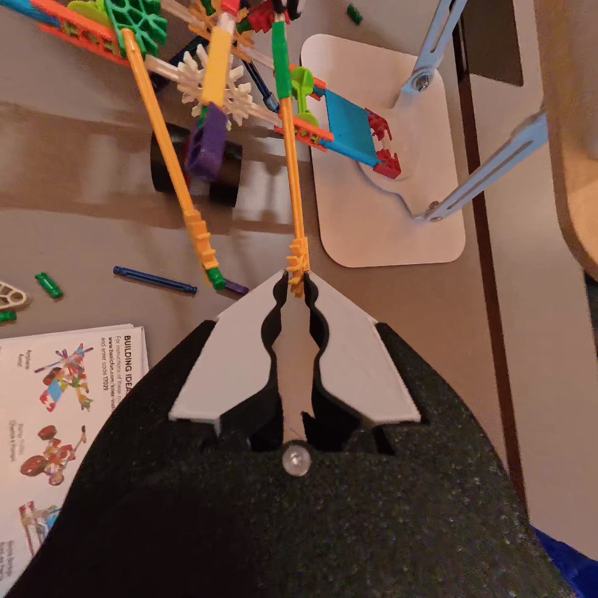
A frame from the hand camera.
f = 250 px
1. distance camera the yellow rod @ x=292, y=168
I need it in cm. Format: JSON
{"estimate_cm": 13.3}
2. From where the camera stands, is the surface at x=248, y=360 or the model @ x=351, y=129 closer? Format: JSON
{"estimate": "surface at x=248, y=360"}
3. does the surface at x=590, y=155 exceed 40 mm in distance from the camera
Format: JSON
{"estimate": true}
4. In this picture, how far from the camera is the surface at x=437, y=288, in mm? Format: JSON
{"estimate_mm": 260}
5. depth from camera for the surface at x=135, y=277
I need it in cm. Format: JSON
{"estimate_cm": 17.8}
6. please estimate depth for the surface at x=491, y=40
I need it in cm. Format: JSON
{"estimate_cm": 31.6}
